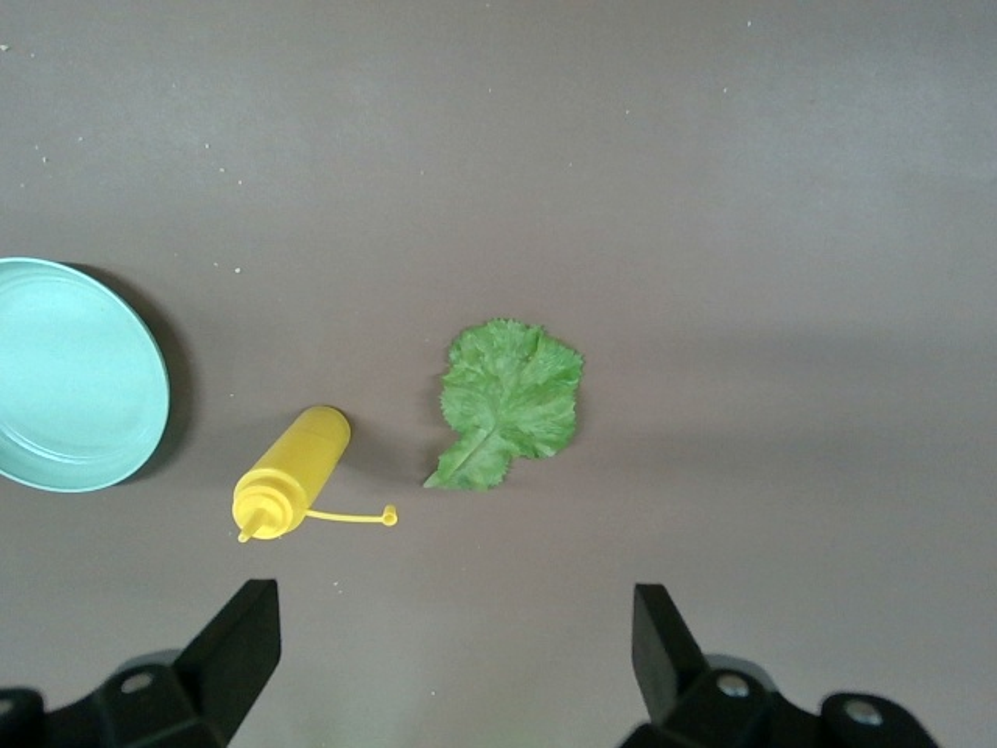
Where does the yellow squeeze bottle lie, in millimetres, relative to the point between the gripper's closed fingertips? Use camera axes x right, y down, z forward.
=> [-129, 0, 239]
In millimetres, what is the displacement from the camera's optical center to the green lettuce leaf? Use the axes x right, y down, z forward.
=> [5, 17, 497]
